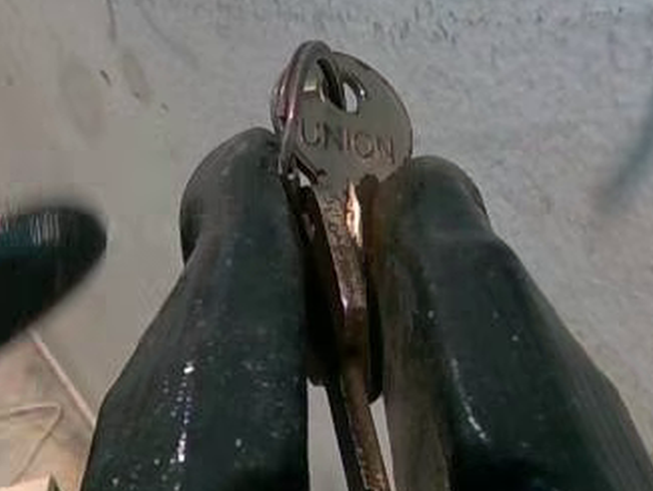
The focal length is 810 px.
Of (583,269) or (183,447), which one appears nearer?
(183,447)

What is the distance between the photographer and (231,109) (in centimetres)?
27.9

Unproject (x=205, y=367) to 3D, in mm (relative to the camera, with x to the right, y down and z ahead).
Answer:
(-10, 9, 63)

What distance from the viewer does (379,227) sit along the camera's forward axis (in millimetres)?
87

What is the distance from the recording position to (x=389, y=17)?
179 millimetres

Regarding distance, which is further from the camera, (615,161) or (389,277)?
(615,161)

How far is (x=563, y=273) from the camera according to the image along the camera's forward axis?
0.176 m

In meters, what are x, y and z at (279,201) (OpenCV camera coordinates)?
(-0.005, -0.005, 0.084)

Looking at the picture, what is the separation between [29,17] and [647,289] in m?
0.405

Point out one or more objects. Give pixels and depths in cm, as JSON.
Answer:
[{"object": "brass-coloured flat key", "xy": [355, 131], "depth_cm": 11.0}]

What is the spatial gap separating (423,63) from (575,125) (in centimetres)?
4.1

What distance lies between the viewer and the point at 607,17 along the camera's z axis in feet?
0.436

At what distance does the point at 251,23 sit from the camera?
235mm

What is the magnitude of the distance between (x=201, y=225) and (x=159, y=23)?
23.3 cm

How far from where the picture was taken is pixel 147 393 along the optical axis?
0.207ft

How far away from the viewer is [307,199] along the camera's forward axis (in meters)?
0.091

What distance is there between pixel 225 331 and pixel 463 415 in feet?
0.065

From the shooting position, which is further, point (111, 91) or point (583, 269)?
point (111, 91)
